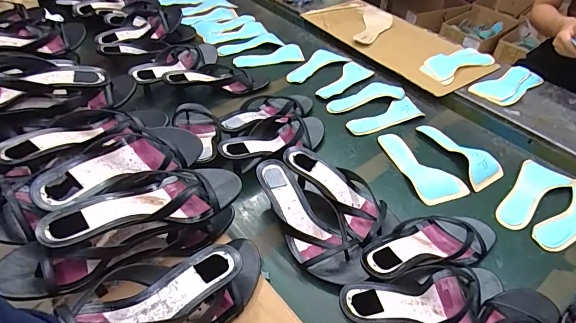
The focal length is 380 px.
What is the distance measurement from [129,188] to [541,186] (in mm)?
701

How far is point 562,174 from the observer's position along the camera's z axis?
726mm

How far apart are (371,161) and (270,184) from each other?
0.233 meters

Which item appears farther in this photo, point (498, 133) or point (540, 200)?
point (498, 133)

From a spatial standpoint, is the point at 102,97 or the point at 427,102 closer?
the point at 102,97

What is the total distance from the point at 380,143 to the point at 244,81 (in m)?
0.346

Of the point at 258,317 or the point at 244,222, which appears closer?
the point at 258,317

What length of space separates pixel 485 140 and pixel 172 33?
84.5 cm

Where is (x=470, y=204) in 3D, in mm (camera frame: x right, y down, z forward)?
(322, 76, 671)

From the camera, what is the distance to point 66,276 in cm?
46.2

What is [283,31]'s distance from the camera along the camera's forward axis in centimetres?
116.0

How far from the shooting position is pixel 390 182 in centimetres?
71.0

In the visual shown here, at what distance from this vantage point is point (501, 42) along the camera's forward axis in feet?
8.021

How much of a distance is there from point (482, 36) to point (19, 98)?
2670 millimetres

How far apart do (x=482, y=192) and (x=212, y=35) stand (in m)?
0.837

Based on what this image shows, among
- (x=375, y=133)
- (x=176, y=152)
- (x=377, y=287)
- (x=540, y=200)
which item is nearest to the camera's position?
(x=377, y=287)

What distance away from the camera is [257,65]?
1007 mm

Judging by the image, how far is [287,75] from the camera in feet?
3.150

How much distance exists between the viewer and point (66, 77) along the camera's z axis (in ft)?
2.115

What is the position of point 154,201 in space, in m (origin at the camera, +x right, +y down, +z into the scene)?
(-0.183, 0.055, 0.521)

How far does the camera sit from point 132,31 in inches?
39.90

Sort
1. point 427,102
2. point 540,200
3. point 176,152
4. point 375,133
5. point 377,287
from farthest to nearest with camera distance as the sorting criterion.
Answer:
point 427,102
point 375,133
point 540,200
point 176,152
point 377,287

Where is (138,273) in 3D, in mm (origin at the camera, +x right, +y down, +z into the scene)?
(-174, 130, 442)
